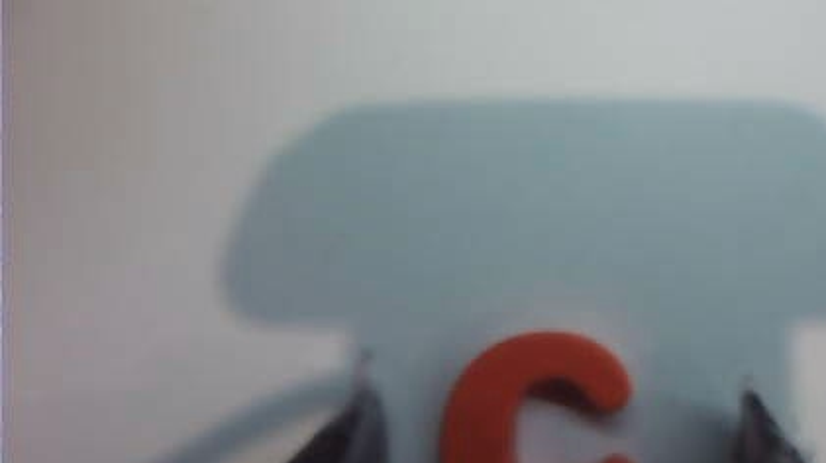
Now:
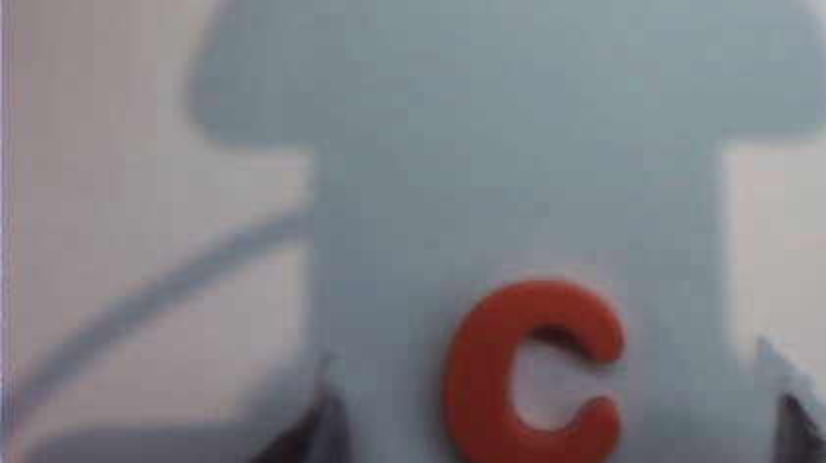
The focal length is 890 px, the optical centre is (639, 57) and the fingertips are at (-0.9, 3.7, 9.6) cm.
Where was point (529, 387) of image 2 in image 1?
[534, 451]
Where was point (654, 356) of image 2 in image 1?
[662, 395]
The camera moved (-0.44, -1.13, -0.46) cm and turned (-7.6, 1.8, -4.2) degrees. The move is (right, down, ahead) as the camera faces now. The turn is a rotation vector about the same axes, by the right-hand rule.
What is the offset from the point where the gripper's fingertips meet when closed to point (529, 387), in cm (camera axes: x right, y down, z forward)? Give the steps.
Match in image 1: (534, 451)
Lens distortion: small
With the camera's turn undone = (534, 451) rotated by (7.6, -1.8, 4.2) degrees = (488, 309)
Parallax in y = 309 - 387 = -78 px
Pixels from centre = 309 - 57 = 252 px
Depth = (focal length * move down - pixels from centre * move ahead) / parallax = (890 * (-1.13) - 252 * (-0.46)) / (-78) = (-1005.7 - (-115.92)) / (-78) = -889.78 / (-78) = 11.4 cm
Right of the camera = (x - centre x) * depth / focal length = (529 - 639) * 11.4 / 890 = -1.4 cm
Down from the camera = (y - centre y) * depth / focal length = (387 - 57) * 11.4 / 890 = 4.2 cm
Offset = (right, down, depth) - fingertips = (-1.4, 4.2, 11.4) - (-0.9, 3.7, 9.6) = (-0.5, 0.5, 1.8) cm
Between the fingers? maybe
